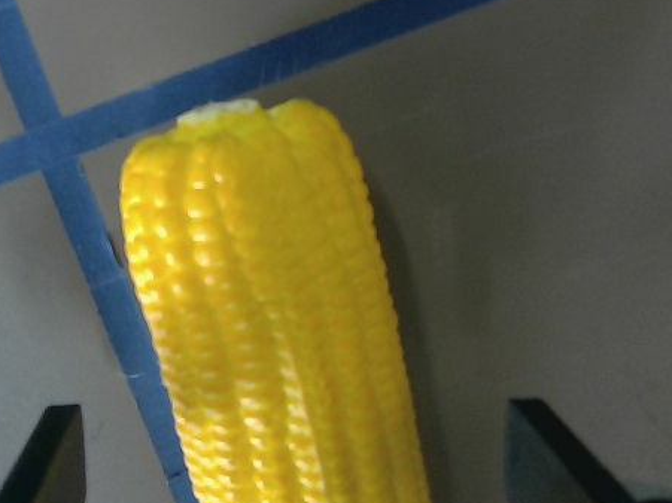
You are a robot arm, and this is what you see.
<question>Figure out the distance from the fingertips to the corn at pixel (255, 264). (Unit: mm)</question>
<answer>56 mm.</answer>
